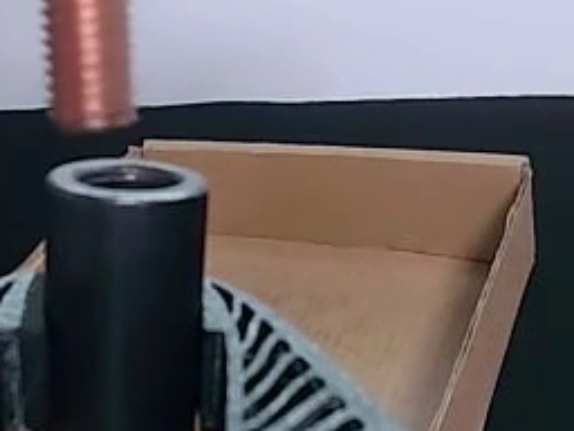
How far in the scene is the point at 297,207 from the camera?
17.36 inches

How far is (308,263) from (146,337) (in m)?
0.317

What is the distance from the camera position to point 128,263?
0.115 m

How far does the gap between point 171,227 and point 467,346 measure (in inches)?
8.62

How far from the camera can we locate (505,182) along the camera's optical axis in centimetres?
38.7

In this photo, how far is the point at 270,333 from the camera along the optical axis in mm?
122

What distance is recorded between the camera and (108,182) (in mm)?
123

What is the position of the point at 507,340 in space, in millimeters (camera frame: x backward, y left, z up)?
(-378, -78, -44)

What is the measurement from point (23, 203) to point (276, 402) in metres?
0.403

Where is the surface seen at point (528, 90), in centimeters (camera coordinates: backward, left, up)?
(-54.0, -12.5, 6.5)

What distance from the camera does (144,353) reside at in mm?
118

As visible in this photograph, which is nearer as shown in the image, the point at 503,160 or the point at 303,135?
the point at 503,160

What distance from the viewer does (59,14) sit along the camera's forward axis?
0.323 feet

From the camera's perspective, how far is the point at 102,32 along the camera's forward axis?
0.099 m

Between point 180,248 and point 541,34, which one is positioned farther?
point 541,34

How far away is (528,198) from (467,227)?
28 mm

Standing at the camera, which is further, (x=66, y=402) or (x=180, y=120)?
(x=180, y=120)
